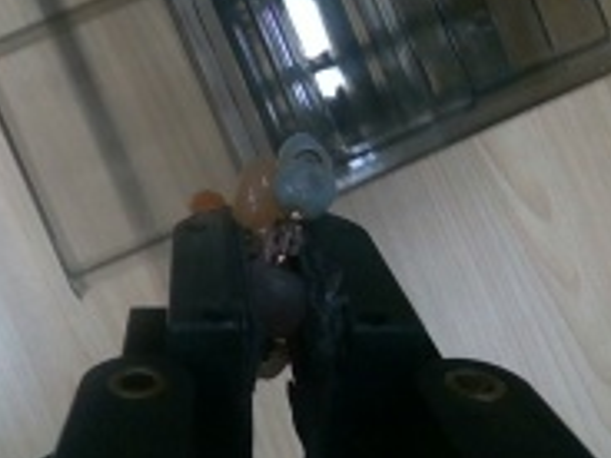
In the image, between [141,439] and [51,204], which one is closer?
[141,439]

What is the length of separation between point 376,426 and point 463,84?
158 millimetres

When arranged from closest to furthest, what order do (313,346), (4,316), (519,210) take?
(313,346) < (4,316) < (519,210)

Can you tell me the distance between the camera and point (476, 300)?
0.34 metres

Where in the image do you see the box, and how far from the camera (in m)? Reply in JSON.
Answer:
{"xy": [416, 24], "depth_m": 0.219}

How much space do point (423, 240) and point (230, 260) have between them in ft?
0.80

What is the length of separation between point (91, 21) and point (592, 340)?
0.26 metres

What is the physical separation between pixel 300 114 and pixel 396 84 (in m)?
0.03

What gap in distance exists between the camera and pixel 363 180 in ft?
0.70

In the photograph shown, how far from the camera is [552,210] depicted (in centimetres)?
34.6

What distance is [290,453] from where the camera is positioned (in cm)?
31.7

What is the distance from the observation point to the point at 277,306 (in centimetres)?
9.5

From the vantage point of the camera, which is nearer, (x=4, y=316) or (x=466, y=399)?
(x=466, y=399)

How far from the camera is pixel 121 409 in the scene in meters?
0.07

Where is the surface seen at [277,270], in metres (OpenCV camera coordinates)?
(-0.004, 0.006, 0.099)

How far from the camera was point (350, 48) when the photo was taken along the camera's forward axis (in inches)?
8.45

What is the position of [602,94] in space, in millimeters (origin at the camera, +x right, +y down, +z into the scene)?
(131, -60, 350)

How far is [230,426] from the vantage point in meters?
0.08
